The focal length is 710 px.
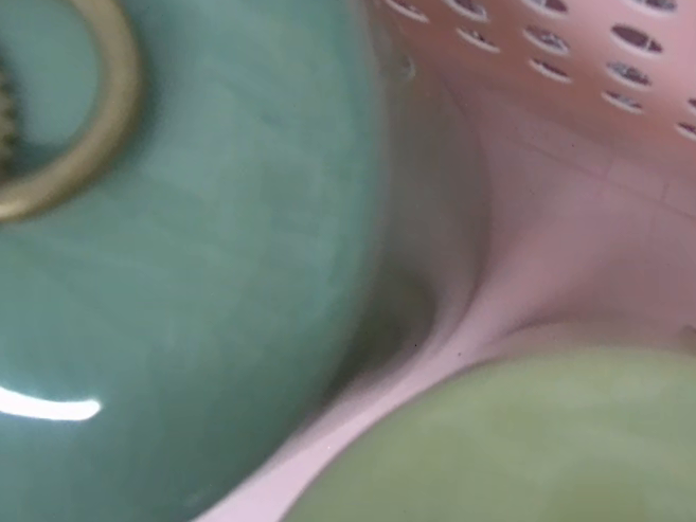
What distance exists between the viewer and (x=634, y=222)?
0.464 feet

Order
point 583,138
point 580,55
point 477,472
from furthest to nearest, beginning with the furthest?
point 583,138 → point 580,55 → point 477,472

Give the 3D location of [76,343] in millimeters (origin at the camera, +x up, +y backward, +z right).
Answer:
(-7, -77, -23)

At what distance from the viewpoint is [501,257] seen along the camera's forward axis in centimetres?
15.1

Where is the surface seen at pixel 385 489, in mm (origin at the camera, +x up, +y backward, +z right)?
(-20, -71, 4)

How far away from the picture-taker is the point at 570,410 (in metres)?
0.066

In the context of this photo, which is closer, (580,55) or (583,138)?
(580,55)

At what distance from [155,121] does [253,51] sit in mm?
10

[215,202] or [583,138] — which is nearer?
[215,202]

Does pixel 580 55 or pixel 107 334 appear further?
pixel 580 55

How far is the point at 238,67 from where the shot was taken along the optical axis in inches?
2.87

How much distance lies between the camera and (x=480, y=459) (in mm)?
68

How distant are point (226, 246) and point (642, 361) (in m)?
0.041

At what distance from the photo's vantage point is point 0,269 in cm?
7.7

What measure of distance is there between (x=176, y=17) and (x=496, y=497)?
0.164ft

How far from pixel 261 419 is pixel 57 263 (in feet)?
0.072

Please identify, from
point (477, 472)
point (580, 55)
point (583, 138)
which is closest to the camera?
point (477, 472)

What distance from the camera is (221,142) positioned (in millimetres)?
73

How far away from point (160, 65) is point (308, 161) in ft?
0.047

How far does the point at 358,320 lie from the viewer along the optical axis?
0.079m

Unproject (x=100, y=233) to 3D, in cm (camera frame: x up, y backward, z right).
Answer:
(0.2, -7.4, -2.0)

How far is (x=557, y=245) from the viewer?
0.147m

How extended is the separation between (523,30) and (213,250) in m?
0.068
